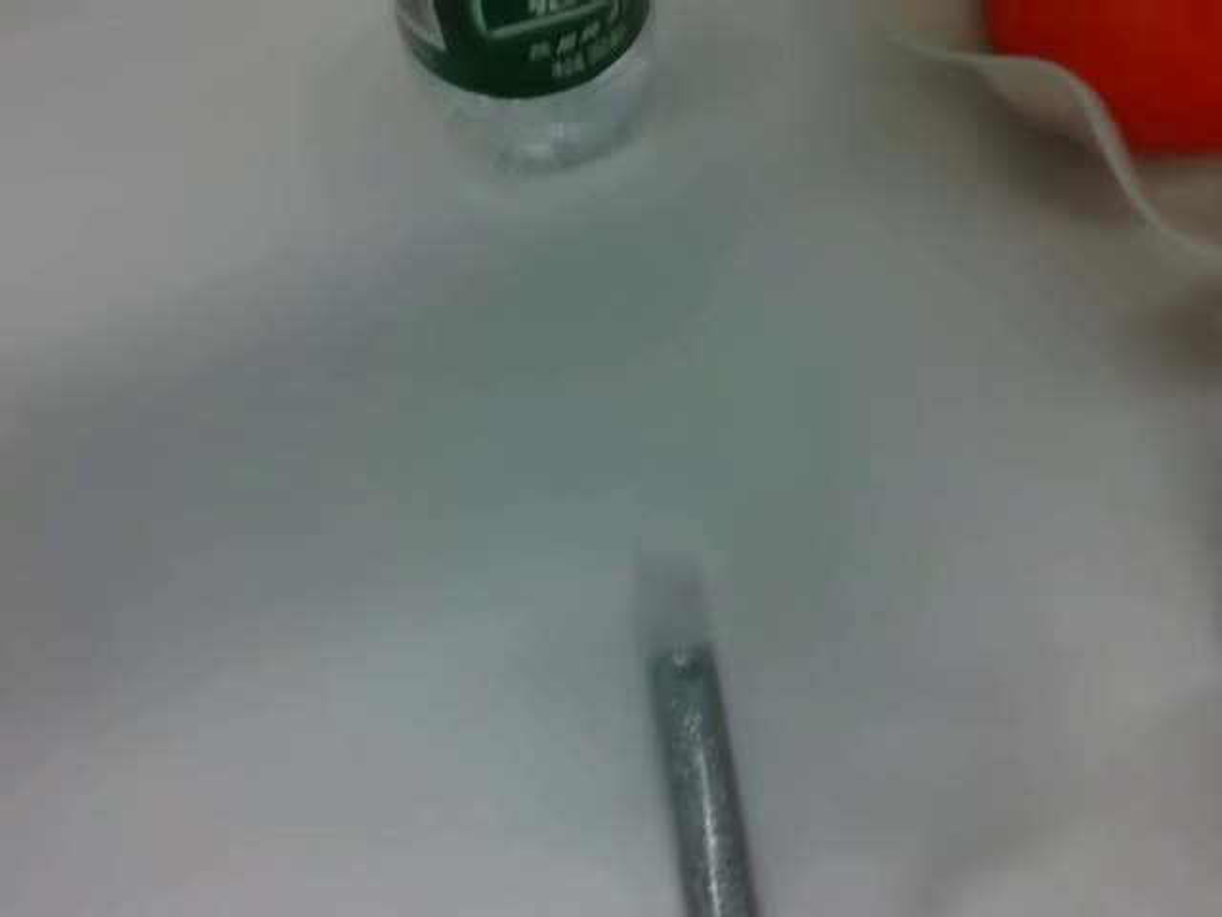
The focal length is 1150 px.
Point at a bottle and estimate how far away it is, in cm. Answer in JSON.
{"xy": [537, 81], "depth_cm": 25.4}
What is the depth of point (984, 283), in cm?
26.7
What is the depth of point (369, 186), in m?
0.285
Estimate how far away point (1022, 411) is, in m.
0.255
